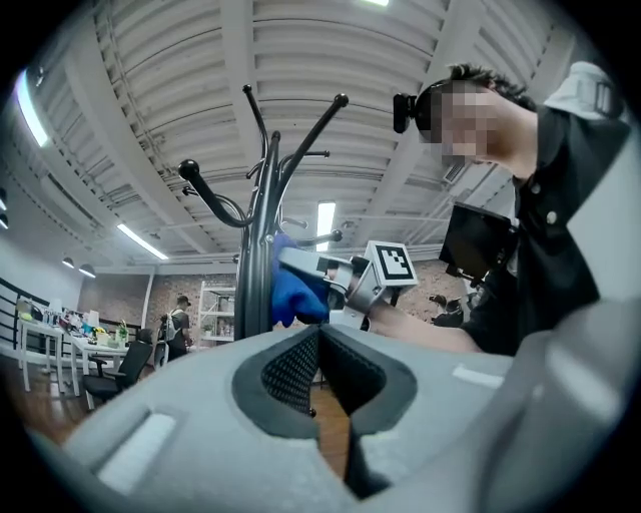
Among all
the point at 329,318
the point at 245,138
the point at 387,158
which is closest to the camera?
the point at 329,318

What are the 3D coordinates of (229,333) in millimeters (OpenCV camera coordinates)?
(-1611, 1422, 2212)

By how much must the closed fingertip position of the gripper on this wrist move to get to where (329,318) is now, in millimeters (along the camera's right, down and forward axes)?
(1, 32, 75)

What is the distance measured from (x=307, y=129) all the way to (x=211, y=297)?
3.662m

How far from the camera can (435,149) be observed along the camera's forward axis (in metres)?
1.573

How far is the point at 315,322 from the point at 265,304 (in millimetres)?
75

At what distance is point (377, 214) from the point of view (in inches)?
95.08

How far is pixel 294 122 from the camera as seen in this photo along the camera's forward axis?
1.294 m

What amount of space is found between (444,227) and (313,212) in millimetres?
3355

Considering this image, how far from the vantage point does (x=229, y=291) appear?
2.543 metres

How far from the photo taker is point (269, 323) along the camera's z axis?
166mm

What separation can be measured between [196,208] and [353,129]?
2697 mm

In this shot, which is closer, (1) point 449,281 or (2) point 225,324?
(2) point 225,324

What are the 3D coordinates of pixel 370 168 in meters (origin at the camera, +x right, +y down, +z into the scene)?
(0.674, -1.171, 1.917)

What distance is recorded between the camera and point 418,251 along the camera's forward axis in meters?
3.711

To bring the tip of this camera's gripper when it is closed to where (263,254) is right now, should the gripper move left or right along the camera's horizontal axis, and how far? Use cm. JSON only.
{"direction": "left", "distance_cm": 8.8}

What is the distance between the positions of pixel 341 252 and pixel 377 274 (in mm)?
3088

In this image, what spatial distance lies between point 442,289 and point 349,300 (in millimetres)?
4790

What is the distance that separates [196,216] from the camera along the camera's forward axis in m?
2.294

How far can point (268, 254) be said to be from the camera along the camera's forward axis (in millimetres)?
200

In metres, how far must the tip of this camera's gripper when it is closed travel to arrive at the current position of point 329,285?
0.091

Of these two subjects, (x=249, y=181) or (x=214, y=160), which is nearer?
(x=214, y=160)

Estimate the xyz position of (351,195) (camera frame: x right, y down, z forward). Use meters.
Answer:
(0.475, -0.923, 2.374)

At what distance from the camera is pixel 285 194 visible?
222.8 cm

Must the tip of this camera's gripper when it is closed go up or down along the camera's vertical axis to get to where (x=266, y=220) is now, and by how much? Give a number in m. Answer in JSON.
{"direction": "up", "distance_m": 0.101}

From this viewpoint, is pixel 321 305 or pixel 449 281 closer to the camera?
pixel 321 305

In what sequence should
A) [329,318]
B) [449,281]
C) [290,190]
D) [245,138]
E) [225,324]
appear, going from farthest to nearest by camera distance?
[449,281] → [225,324] → [290,190] → [245,138] → [329,318]
